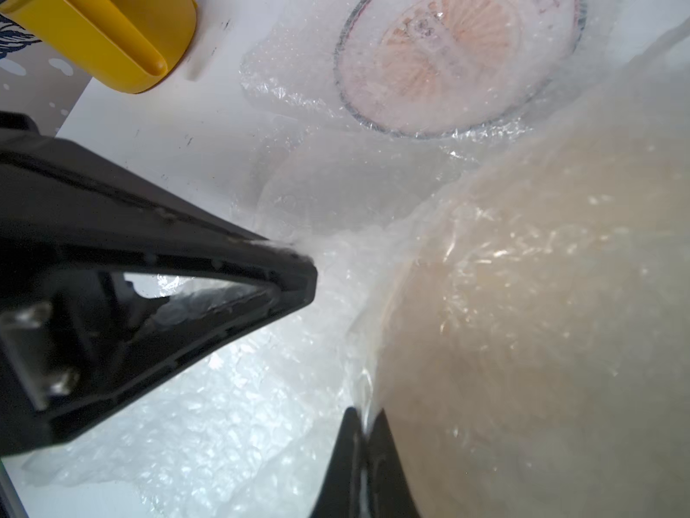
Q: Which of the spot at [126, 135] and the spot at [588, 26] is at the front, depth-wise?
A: the spot at [588, 26]
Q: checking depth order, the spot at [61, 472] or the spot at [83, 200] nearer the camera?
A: the spot at [83, 200]
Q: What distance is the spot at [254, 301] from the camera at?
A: 10.1 centimetres
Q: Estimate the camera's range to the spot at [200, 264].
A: 8.3 centimetres
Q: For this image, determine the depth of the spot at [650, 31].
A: 17.0 centimetres
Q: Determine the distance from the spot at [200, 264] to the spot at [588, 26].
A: 27.8 centimetres
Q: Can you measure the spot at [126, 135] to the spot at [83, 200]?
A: 39.0 centimetres
